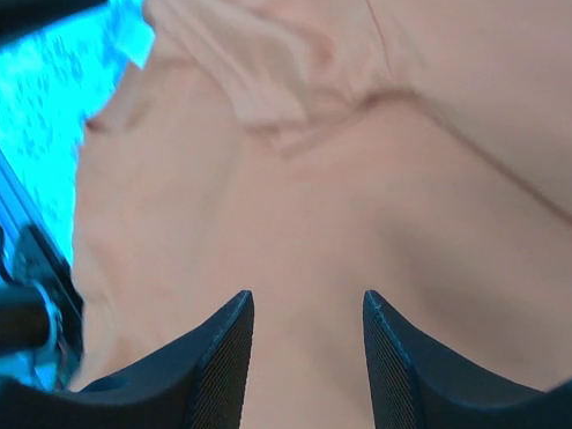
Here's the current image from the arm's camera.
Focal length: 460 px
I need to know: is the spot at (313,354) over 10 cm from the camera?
yes
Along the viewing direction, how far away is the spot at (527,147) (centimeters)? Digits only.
16.8
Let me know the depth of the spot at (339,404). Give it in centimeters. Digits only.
22.5
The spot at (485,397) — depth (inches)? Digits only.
2.5
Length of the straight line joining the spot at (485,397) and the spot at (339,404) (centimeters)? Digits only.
17.6
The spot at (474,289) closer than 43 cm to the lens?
yes
